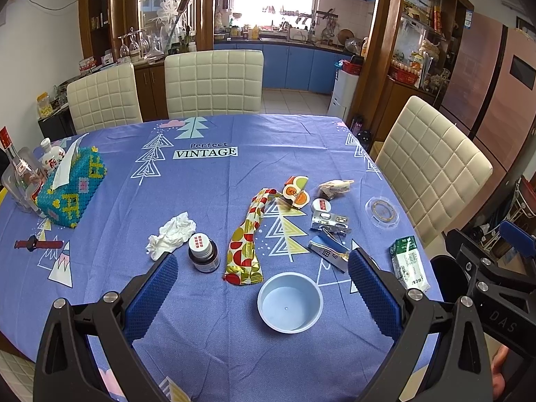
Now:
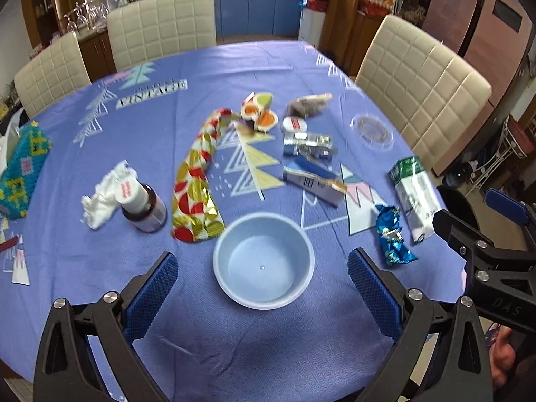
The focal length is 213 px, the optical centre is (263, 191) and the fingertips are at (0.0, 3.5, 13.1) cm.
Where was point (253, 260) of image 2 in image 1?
[280, 302]
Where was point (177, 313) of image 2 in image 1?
[219, 332]
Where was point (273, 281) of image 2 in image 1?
[292, 319]
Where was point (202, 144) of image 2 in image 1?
[255, 216]
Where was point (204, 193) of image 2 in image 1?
[252, 252]
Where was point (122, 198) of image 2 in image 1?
[194, 247]
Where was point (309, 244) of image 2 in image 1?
[321, 296]
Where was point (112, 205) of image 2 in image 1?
[173, 246]
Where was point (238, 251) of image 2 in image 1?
[270, 295]
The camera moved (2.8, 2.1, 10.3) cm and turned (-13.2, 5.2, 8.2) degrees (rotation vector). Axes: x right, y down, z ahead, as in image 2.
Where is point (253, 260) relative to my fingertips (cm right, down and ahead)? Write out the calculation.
In image 1: (280, 302)
Lens distortion: too large to triangulate
Estimated depth: about 21.5 cm
Right of the camera: about -1.0 cm
Down from the camera: about 7.2 cm
From the fingertips = (right, down, depth) - fingertips = (-1.0, 7.2, 21.5) - (0.0, 3.5, 13.1) = (-1.0, 3.7, 8.4) cm
Is that point where the fingertips would close? no
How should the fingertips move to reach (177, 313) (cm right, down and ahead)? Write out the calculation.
In image 1: (219, 332)
Lens distortion: too large to triangulate
Estimated depth: about 18.6 cm
Right of the camera: about -9.1 cm
Down from the camera: about 13.0 cm
From the fingertips = (right, down, depth) - fingertips = (-9.1, 13.0, 18.6) - (0.0, 3.5, 13.1) = (-9.1, 9.5, 5.5) cm
Is that point where the fingertips would close? no
